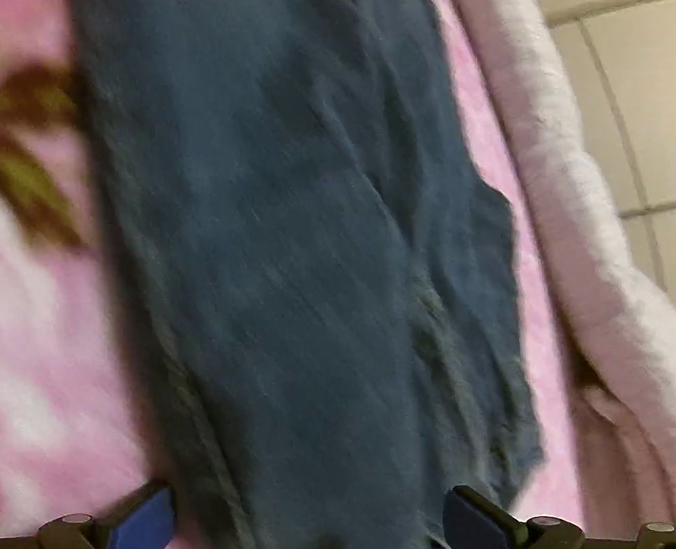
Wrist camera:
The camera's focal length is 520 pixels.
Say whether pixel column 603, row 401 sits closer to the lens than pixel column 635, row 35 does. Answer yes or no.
Yes.

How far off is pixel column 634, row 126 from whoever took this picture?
Approximately 6.0 ft.

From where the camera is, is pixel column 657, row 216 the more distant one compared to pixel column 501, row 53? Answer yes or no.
Yes.

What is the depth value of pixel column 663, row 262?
Approximately 5.9 ft.

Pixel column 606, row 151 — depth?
Approximately 6.2 ft.

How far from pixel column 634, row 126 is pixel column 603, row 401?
Approximately 5.1 ft.

